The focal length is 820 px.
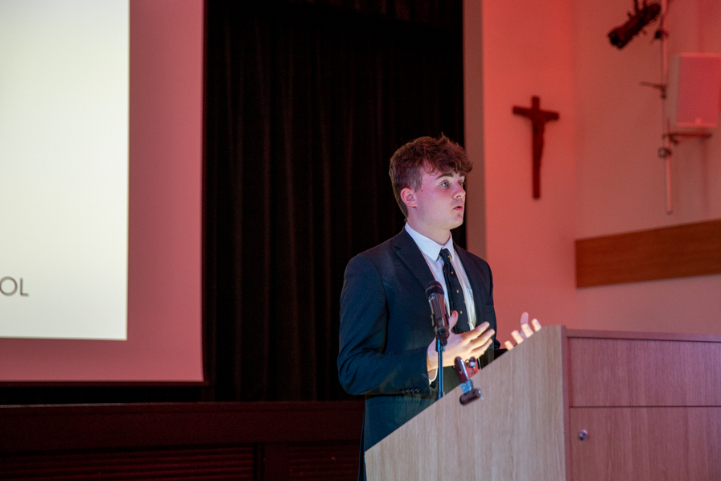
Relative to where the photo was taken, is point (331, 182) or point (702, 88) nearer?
point (702, 88)

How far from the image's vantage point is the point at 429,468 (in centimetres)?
171

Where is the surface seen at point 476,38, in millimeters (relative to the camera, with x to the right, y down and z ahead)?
(742, -1292, 5250)

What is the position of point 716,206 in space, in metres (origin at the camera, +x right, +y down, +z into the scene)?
(1.93, -0.19, 4.46)

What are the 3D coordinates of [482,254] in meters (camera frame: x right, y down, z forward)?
(0.75, 0.09, 5.09)

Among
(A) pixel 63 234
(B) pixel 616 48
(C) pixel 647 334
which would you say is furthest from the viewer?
(B) pixel 616 48

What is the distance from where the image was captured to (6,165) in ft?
12.9

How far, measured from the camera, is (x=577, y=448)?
1477mm

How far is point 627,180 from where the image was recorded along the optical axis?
16.4 feet

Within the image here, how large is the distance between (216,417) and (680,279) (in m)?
2.66

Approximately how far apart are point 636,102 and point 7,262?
3.62m

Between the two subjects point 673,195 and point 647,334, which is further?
point 673,195

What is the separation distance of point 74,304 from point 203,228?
81 centimetres

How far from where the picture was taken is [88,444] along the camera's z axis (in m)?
3.77

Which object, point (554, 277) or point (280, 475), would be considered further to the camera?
point (554, 277)

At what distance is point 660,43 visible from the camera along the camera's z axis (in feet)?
15.7

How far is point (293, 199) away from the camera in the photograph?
5008 millimetres

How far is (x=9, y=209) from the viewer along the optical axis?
390 centimetres

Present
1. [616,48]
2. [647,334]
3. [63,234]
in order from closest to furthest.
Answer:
[647,334], [63,234], [616,48]

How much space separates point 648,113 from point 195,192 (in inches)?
105

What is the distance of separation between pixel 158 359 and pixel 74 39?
1676mm

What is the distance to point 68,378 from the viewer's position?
3.98m

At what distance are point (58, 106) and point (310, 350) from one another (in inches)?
77.9
